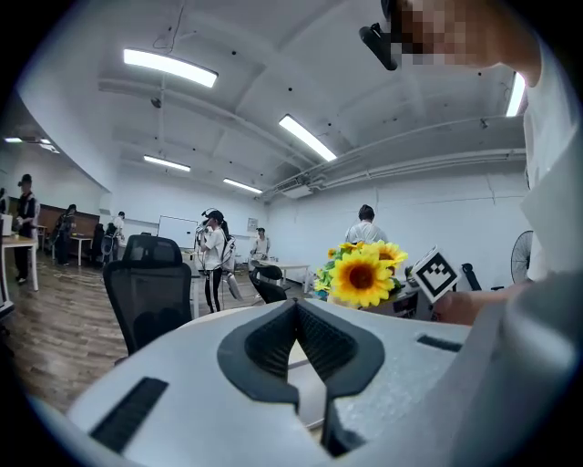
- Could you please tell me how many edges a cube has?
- 12 edges
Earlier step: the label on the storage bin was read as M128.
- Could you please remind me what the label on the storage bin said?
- M128
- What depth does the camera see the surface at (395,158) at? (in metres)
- 2.67 metres.
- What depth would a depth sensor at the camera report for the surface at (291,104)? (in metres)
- 2.07 metres.
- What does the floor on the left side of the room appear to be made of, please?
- Wood or wood-look planks
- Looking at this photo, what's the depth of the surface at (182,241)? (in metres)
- 3.92 metres.
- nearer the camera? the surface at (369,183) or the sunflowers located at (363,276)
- The sunflowers located at (363,276).
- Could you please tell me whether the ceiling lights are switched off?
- No, they are on.
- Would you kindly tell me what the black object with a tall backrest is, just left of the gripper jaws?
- An office chair
